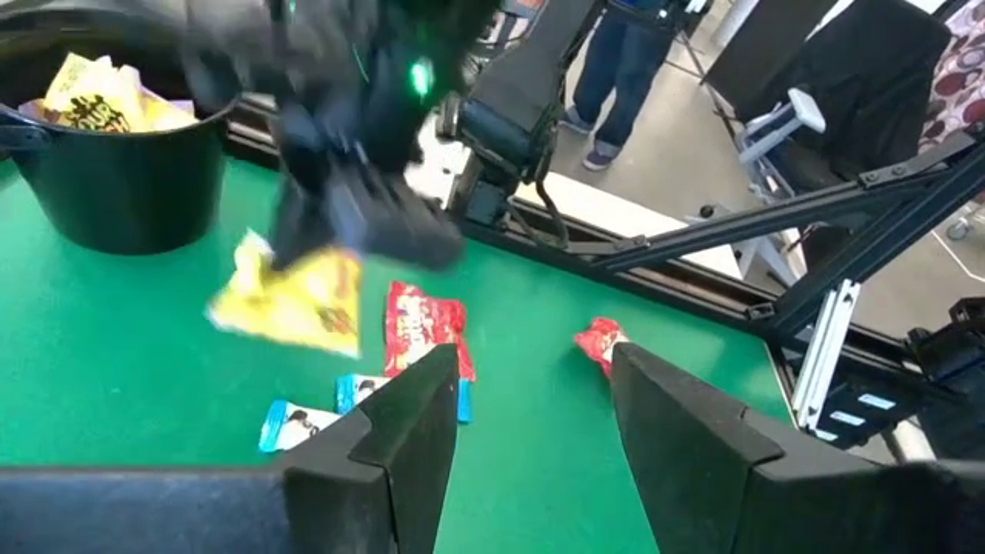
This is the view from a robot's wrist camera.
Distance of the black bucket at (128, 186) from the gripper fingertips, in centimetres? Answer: 32
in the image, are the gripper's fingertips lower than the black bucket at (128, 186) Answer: Yep
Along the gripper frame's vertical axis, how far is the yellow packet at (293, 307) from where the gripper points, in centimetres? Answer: 5 down
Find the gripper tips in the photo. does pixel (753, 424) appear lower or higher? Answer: Lower
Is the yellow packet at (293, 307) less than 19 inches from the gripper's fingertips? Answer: Yep
